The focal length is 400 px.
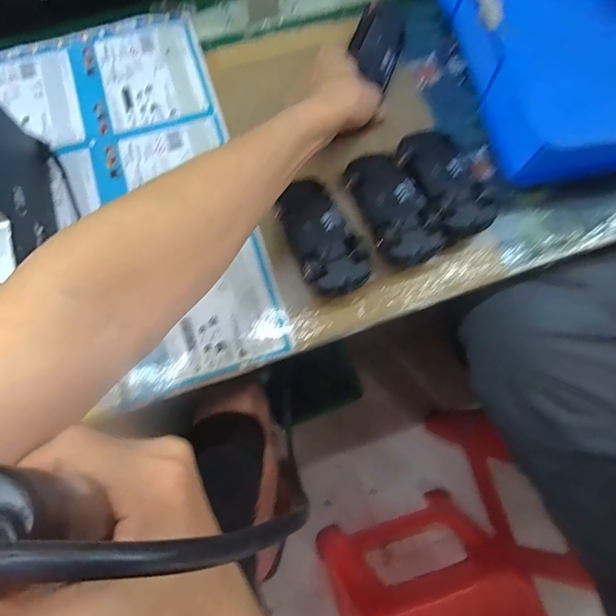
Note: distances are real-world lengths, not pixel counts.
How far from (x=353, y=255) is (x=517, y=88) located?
313 millimetres

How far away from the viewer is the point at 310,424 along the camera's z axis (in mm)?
1121

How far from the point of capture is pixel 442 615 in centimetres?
58.2

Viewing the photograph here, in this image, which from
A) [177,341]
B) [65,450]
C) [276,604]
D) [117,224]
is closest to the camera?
[65,450]

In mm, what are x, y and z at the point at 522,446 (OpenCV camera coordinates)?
(248, 160, 465)

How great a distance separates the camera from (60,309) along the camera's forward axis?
0.197m

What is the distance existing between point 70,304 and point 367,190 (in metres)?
0.301

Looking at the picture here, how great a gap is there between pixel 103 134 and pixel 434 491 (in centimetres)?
100.3

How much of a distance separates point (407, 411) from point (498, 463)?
27.3 centimetres

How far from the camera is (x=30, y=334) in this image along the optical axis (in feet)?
0.619

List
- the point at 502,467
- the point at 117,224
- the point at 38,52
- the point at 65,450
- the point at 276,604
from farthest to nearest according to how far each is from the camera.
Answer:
1. the point at 276,604
2. the point at 502,467
3. the point at 38,52
4. the point at 117,224
5. the point at 65,450

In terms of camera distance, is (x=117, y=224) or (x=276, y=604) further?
(x=276, y=604)

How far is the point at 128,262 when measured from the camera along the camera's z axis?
0.710 feet

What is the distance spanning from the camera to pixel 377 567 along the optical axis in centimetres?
94.6

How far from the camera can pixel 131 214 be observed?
22.2cm

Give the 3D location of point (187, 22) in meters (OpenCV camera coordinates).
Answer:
(-0.149, -0.352, 0.498)

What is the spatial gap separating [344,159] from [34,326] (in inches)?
13.91

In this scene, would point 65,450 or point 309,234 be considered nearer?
point 65,450

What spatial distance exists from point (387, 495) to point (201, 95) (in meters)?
0.958

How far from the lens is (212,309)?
0.400 m

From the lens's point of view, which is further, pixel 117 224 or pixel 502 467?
pixel 502 467

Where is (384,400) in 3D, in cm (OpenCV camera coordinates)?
(20.8, 25.1, 109.8)

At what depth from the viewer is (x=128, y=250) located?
0.216 m
